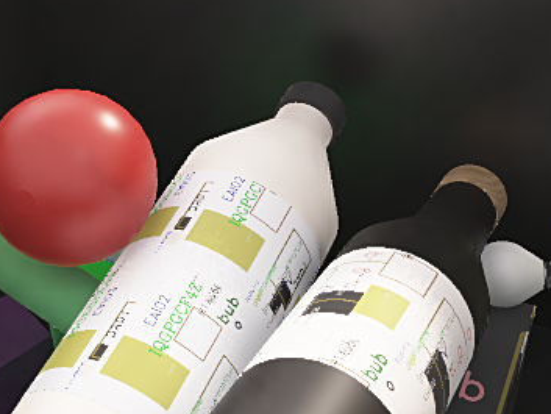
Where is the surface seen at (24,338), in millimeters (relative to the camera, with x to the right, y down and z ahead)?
(-116, 61, 514)

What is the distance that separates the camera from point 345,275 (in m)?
0.380

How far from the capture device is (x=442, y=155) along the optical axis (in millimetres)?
514

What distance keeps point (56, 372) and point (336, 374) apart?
0.097 meters

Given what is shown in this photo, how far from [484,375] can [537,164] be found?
9.8 cm

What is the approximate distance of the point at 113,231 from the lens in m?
0.398

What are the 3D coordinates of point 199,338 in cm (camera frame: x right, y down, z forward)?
(-2.6, 4.4, 37.5)

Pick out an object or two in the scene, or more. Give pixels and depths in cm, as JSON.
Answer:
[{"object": "cube", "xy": [0, 353], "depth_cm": 50.7}, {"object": "bottle", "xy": [186, 306], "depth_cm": 37.9}, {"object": "bulb", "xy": [520, 274], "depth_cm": 46.5}]

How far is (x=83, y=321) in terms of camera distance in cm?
38.4

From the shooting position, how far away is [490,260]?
0.468m

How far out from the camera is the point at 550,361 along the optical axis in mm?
547

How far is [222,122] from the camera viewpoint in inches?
21.89

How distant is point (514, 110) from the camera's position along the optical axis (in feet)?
1.577
